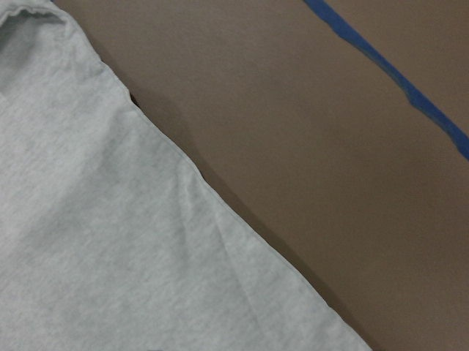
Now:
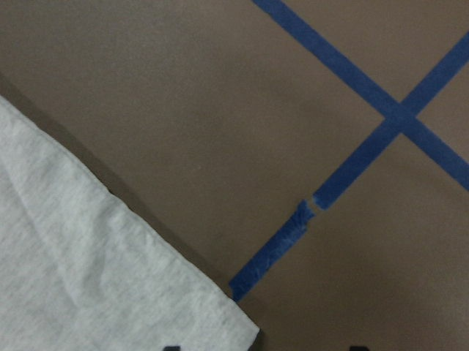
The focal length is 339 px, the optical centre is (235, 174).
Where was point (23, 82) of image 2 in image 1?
[250, 198]
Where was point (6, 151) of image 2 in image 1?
[237, 256]
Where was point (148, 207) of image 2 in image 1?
[358, 319]
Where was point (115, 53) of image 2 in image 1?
[334, 182]
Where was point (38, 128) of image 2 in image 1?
[266, 241]
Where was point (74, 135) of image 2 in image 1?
[294, 249]
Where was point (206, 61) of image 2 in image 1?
[418, 199]
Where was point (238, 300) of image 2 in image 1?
out of view
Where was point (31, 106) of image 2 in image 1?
[257, 219]
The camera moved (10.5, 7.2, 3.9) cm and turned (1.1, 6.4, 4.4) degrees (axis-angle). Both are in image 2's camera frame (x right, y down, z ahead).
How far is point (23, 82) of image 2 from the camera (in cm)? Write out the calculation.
In image 1: (250, 198)
Lens distortion: small
Without the rotation = (250, 198) rotated by (-1.1, -6.4, -4.4) degrees = (214, 205)
Shift in x = 214 − 23 = 191 px
Pixels from centre = 214 − 235 = -21 px
Depth = (focal length × move right − pixels from centre × move ahead) ÷ shift = (339 × 10.5 − (-21) × 3.9) ÷ 191 = (3559.5 − (-81.9)) ÷ 191 = 3641.4 ÷ 191 = 19.1 cm
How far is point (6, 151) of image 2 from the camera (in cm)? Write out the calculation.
In image 1: (237, 256)
Lens distortion: small
Without the rotation = (237, 256) rotated by (-1.1, -6.4, -4.4) degrees = (206, 264)
Shift in x = 206 − 6 = 200 px
Pixels from centre = 206 − 235 = -29 px
Depth = (focal length × move right − pixels from centre × move ahead) ÷ shift = (339 × 10.5 − (-29) × 3.9) ÷ 200 = (3559.5 − (-113.1)) ÷ 200 = 3672.6 ÷ 200 = 18.4 cm
